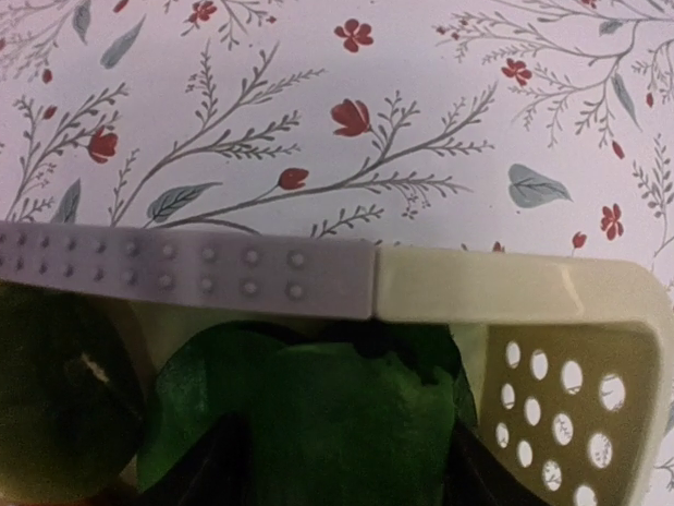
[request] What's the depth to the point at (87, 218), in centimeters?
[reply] The z-distance from the camera to the point at (87, 218) is 13.1 centimeters.
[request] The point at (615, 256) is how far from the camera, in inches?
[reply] The distance between the lens and the point at (615, 256) is 5.4 inches.
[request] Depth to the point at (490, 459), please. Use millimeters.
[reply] Along the camera's viewing axis, the point at (490, 459) is 68 millimeters out.
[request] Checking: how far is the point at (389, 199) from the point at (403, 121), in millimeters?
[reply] In the real scene, the point at (389, 199) and the point at (403, 121) are separated by 32 millimeters, point to point.
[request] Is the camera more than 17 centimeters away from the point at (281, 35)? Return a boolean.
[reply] false
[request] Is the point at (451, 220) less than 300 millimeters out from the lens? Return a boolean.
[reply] true
